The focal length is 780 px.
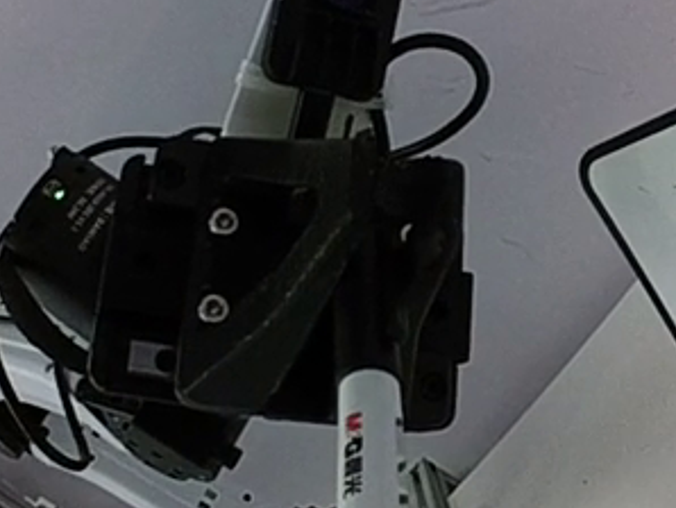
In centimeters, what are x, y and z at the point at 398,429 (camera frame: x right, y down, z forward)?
(0.9, 2.7, 11.9)

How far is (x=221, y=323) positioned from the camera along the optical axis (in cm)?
17.4

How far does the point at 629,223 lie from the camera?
374 mm

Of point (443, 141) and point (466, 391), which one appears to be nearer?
point (443, 141)

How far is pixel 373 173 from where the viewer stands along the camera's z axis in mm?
137

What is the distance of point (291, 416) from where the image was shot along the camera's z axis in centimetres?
18.7

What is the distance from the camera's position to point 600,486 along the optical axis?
21.51 inches

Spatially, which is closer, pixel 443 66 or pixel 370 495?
pixel 370 495

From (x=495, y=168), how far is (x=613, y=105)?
0.126m

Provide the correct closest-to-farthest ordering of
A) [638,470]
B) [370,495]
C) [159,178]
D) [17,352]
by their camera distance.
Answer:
1. [370,495]
2. [159,178]
3. [17,352]
4. [638,470]

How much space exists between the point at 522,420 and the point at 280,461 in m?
0.241

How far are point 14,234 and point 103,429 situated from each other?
0.125 metres

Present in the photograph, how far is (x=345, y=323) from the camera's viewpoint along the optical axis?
5.38 inches

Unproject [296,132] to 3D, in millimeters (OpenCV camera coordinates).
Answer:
(-12, -36, 228)

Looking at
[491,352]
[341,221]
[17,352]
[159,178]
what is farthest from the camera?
[491,352]

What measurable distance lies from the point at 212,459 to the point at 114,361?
0.420 feet

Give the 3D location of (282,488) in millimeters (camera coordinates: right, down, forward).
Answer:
(-57, 237, 766)

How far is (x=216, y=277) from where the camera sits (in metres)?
0.182

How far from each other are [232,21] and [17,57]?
200mm

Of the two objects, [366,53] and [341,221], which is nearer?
[341,221]

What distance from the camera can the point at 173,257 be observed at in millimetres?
201

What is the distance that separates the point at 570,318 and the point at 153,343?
1.929ft

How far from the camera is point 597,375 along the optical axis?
645 millimetres
